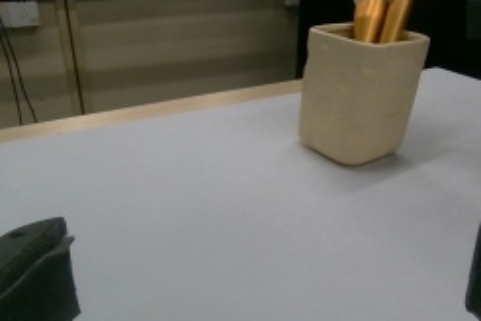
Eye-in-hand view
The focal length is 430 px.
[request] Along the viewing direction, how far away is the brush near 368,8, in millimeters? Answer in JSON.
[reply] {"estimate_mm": 374}
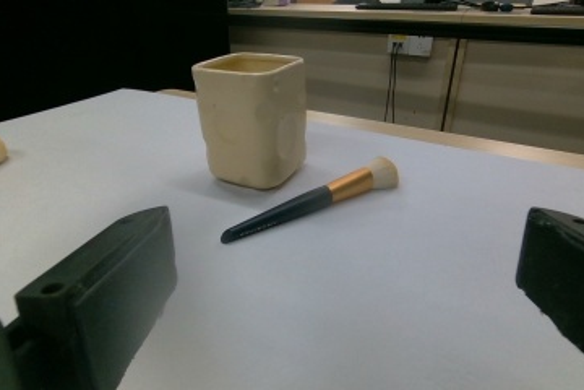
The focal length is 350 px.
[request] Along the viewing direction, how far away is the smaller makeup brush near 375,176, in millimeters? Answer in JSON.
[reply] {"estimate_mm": 324}
